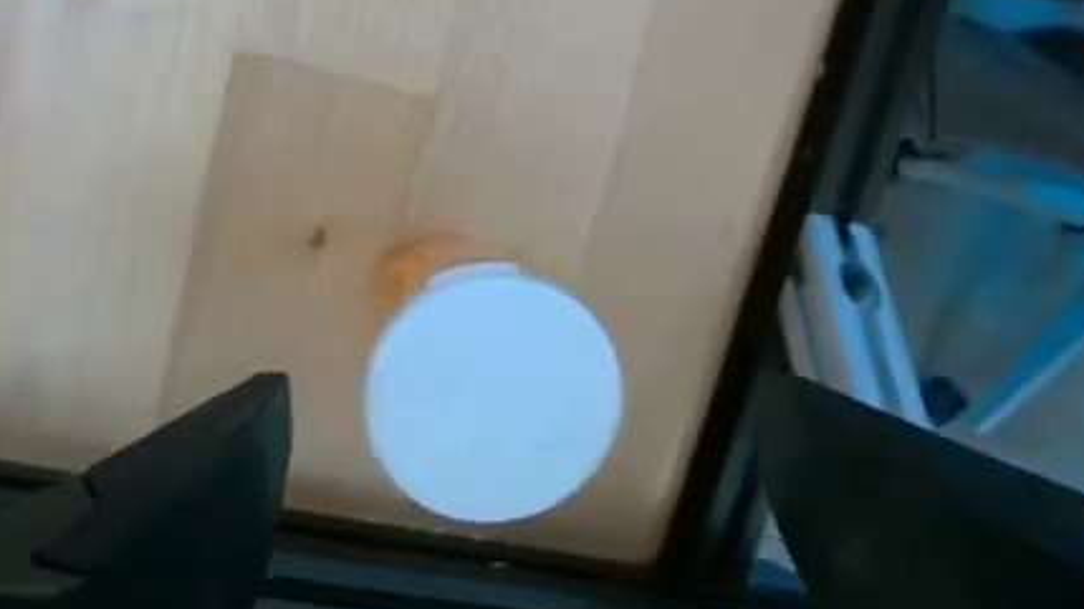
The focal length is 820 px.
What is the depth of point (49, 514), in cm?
6.7
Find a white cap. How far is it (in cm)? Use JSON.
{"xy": [493, 367], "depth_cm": 14.3}
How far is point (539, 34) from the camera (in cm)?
19.9
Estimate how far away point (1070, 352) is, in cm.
111.7
